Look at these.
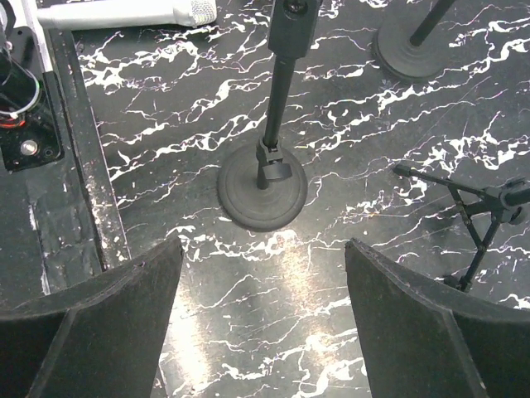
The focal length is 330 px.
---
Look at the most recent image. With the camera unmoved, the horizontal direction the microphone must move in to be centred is right.
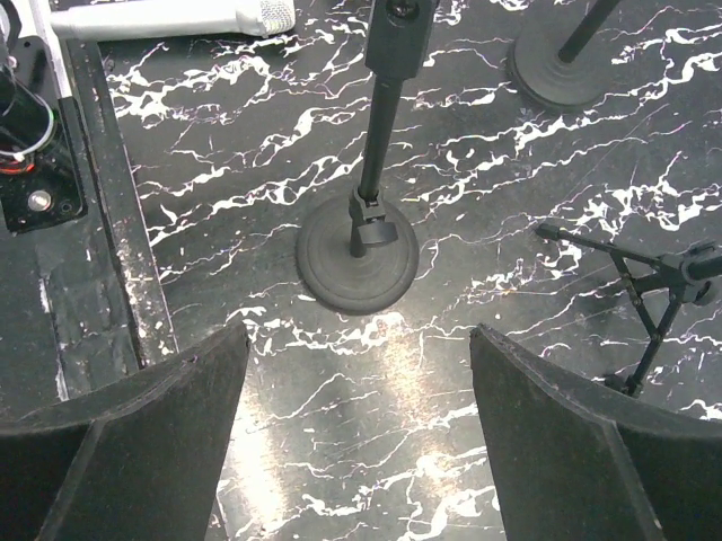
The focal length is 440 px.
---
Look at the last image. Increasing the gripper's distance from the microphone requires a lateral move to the right.
